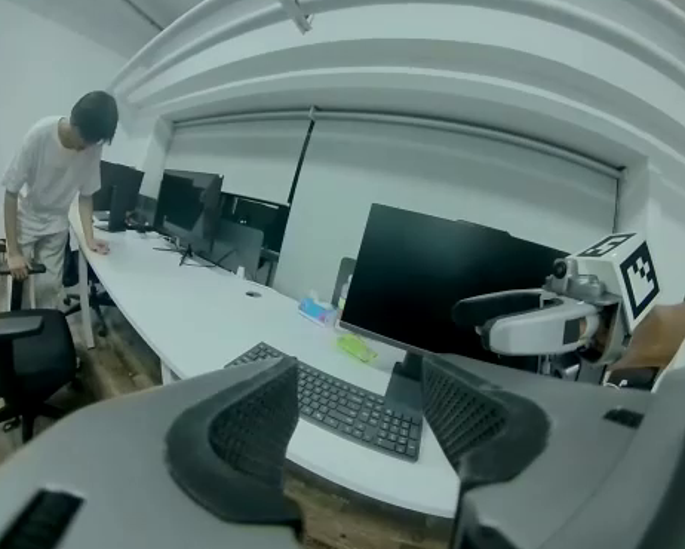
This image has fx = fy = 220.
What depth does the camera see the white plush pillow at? This image doesn't seem to have a white plush pillow in it.
